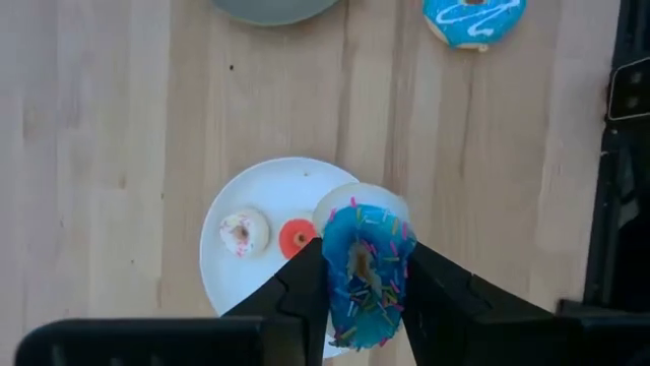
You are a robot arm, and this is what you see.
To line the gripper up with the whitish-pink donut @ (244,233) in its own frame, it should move 9 cm left and 10 cm down.
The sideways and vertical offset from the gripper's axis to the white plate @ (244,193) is 9 cm left and 6 cm down.
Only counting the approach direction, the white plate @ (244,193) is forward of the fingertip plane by 21 cm.
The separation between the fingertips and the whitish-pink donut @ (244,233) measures 24 cm.
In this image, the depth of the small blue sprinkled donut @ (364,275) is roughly 9 cm.
